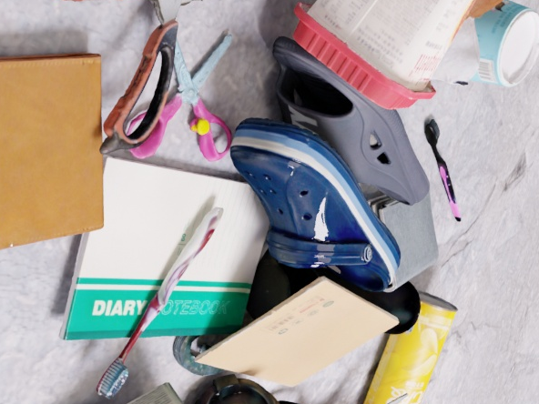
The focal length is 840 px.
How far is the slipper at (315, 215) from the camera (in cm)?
75.5
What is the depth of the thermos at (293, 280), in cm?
89.9
